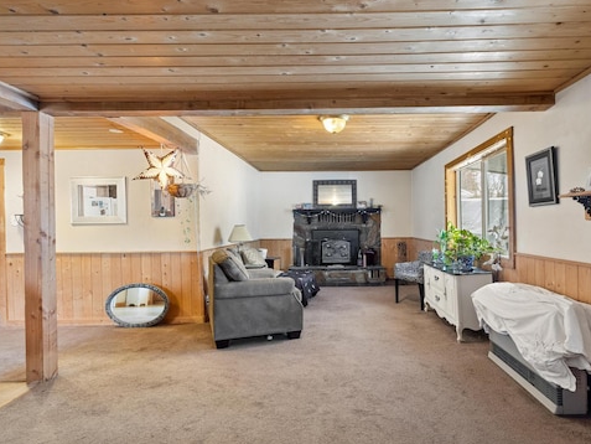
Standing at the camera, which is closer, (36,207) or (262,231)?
(36,207)

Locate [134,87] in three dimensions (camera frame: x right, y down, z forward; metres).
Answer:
(-1.12, -0.95, 2.86)

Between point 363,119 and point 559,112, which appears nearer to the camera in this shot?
point 559,112

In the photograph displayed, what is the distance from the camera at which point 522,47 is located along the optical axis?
6.82ft

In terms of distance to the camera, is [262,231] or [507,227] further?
[262,231]

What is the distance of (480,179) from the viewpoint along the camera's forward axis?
4.61m

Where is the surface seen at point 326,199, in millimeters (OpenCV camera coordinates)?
(674, -477, 8037)

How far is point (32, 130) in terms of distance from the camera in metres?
3.20

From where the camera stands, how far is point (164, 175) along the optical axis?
14.9ft

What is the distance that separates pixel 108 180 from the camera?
5.22m

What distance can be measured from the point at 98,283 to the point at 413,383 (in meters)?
4.14

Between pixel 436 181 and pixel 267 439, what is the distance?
5037 mm

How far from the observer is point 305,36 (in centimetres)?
203

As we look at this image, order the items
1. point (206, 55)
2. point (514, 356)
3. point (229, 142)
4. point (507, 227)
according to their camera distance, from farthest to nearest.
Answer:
point (229, 142) → point (507, 227) → point (514, 356) → point (206, 55)

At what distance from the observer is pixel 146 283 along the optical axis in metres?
5.07

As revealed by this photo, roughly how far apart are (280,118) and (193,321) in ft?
8.95

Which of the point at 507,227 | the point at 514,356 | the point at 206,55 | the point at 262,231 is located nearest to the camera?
the point at 206,55

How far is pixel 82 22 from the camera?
1.97m

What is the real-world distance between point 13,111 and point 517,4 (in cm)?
350

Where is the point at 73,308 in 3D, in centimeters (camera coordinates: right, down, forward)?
(-278, 109, 518)

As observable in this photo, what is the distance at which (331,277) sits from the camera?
743 centimetres

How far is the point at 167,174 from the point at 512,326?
3.79m

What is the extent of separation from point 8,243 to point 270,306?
3.71 m
